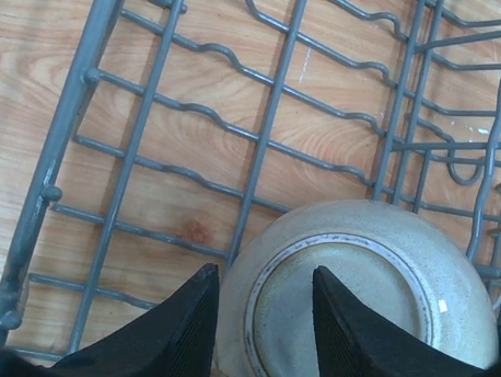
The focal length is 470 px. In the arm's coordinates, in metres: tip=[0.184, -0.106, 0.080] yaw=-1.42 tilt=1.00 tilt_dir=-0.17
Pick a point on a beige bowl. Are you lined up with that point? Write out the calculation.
Beige bowl: pixel (394, 259)
Spot straight below the gripper: (252, 274)
Gap right in the image: about 0.036 m
Gap up in the image: about 0.007 m
Image right, in the arm's axes = (cos(yaw), sin(yaw)) = (cos(-1.42), sin(-1.42)) = (0.150, -0.989)
Image up, in the arm's axes = (-sin(yaw), cos(yaw)) = (0.989, 0.150)
Move = gap right * image right + gap up * image up = 0.036 * (0.150, -0.989) + 0.007 * (0.989, 0.150) = (0.012, -0.035) m
New position = tip + move = (0.184, -0.106) + (0.012, -0.035) = (0.196, -0.141) m
Distance to move = sqrt(0.012^2 + (-0.035)^2) = 0.037 m
Lined up (within 0.02 m)? 0.037 >= 0.02, so no
